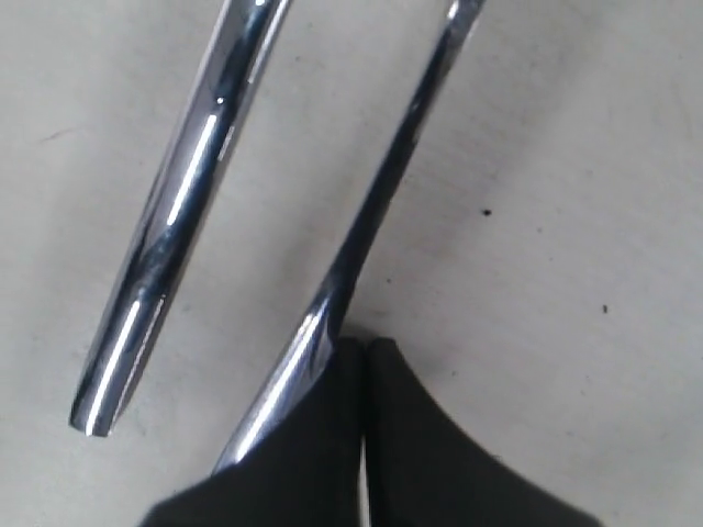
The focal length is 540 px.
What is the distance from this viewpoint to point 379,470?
83 mm

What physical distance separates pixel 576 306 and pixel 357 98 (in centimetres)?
6.7

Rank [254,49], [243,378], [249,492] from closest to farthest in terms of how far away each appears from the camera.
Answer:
[249,492] < [254,49] < [243,378]

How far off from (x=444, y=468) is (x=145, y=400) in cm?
8.2

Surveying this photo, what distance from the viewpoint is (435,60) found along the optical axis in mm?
105

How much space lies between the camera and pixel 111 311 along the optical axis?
11.7 cm

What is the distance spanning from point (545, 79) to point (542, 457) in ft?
0.293

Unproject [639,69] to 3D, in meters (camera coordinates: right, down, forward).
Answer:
(0.057, -0.034, 0.107)

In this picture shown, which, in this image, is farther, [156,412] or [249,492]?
[156,412]

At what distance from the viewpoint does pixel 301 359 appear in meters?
0.122

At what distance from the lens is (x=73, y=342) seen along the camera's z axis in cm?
12.0

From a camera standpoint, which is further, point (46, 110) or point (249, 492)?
point (46, 110)

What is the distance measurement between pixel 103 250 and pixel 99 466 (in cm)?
5.5

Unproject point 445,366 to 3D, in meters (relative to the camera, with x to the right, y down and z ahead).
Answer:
(0.022, 0.029, 0.125)

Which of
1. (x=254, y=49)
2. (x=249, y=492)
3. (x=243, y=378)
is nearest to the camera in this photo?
(x=249, y=492)

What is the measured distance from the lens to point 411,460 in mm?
71

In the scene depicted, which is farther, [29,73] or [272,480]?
[29,73]

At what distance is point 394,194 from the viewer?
113 mm

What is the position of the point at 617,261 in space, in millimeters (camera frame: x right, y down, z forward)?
(58, 4, 119)

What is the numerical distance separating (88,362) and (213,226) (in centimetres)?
4.2

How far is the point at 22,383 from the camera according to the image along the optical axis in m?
0.123

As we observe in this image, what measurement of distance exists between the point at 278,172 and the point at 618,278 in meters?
0.078

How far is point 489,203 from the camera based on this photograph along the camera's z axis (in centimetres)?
11.4
